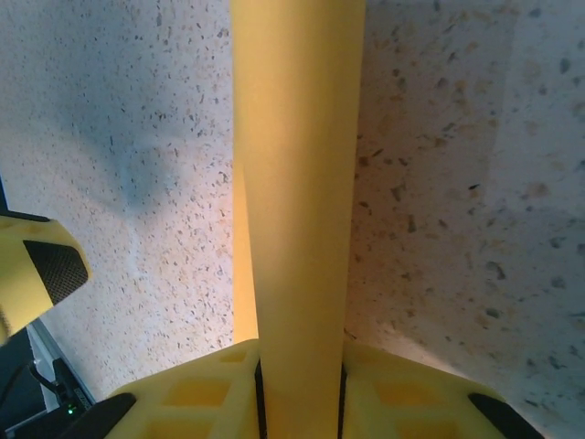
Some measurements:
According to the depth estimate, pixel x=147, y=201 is 7.6 inches from the camera.
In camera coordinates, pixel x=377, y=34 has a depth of 3.4 inches.
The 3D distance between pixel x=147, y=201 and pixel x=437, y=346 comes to 6.3 inches.
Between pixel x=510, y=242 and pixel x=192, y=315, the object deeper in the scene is pixel x=192, y=315.
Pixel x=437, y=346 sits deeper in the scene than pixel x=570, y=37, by 1.2 inches.
